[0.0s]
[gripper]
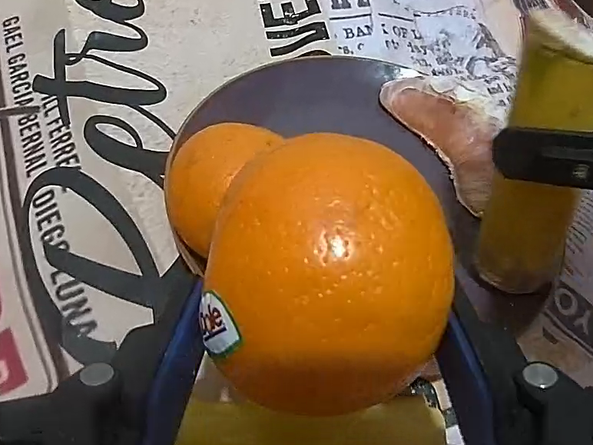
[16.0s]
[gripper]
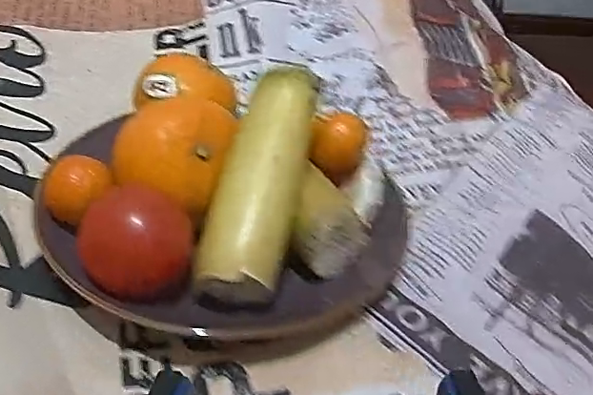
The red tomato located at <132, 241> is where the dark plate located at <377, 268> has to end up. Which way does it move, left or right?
left

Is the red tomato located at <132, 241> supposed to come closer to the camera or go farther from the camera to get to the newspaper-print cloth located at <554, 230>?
farther

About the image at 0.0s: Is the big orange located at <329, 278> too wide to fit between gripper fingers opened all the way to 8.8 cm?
no

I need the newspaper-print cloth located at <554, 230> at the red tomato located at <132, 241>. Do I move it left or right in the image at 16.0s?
left

